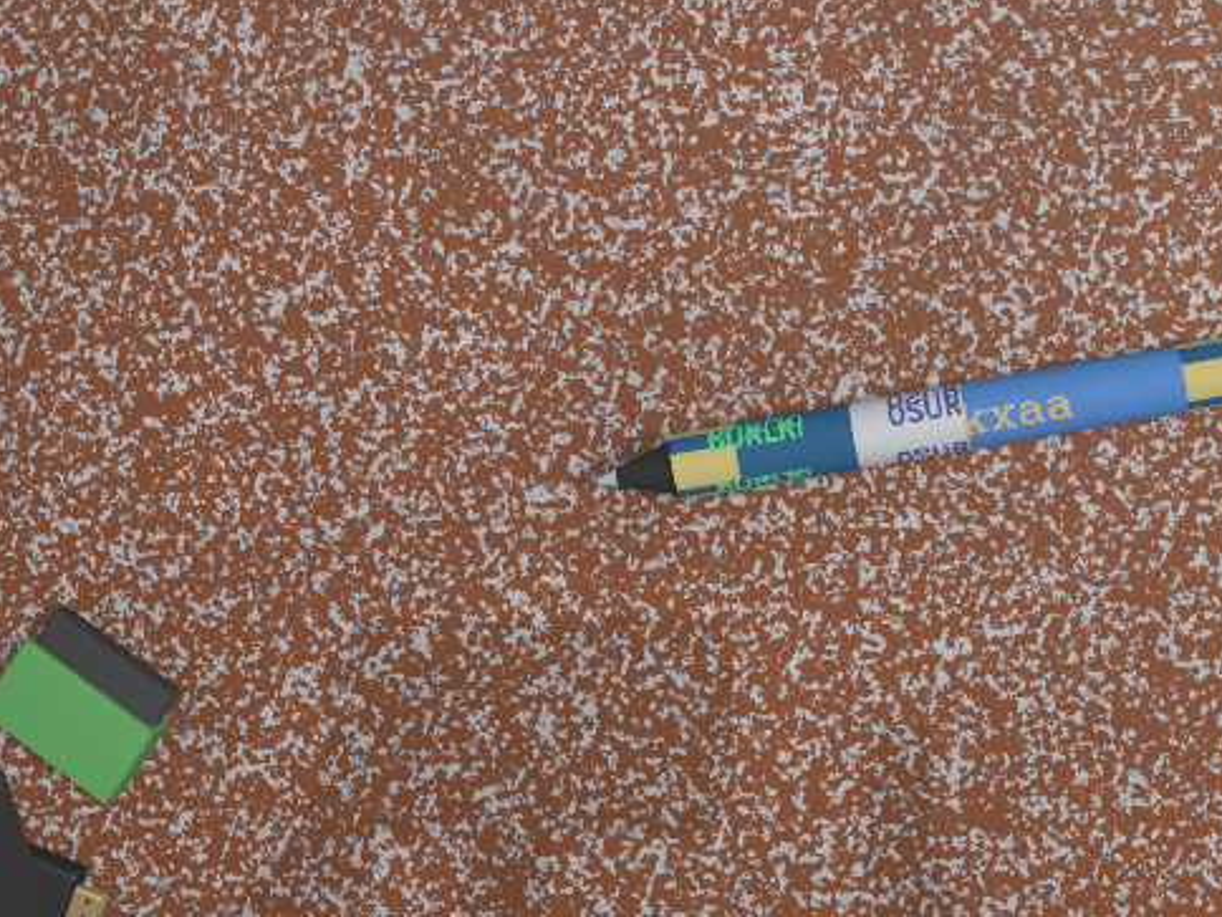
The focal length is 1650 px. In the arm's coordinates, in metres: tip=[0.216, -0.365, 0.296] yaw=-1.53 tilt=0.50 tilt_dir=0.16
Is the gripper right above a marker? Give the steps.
Marker: pixel (988, 413)
Where the gripper would land: (910, 460)
Gap right in the picture ≈ 0.015 m
Gap up in the picture ≈ 0.010 m
Picture right, in the arm's axes = (cos(yaw), sin(yaw)) = (cos(-1.53), sin(-1.53)) = (0.041, -0.999)
Picture up, in the arm's axes = (-sin(yaw), cos(yaw)) = (0.999, 0.041)
Move = gap right * picture right + gap up * picture up = 0.015 * (0.041, -0.999) + 0.010 * (0.999, 0.041) = (0.011, -0.015) m
Goal = tip + move = (0.216, -0.365) + (0.011, -0.015) = (0.227, -0.380) m
Distance to move = sqrt(0.011^2 + (-0.015)^2) = 0.019 m
Lined up (within 0.02 m)? 0.019 < 0.02, so yes
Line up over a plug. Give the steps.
Plug: pixel (82, 703)
Where the gripper would land: (910, 460)
Gap right in the picture ≈ -0.173 m
Gap up in the picture ≈ -0.050 m
Picture right, in the arm's axes = (cos(yaw), sin(yaw)) = (cos(-1.53), sin(-1.53)) = (0.041, -0.999)
Picture up, in the arm's axes = (-sin(yaw), cos(yaw)) = (0.999, 0.041)
Move = gap right * picture right + gap up * picture up = -0.173 * (0.041, -0.999) + (-0.050) * (0.999, 0.041) = (-0.057, 0.171) m
Goal = tip + move = (0.216, -0.365) + (-0.057, 0.171) = (0.159, -0.194) m
Distance to move = sqrt((-0.057)^2 + 0.171^2) = 0.180 m
Lined up to begin with (within 0.02 m)? 0.180 >= 0.02, so no
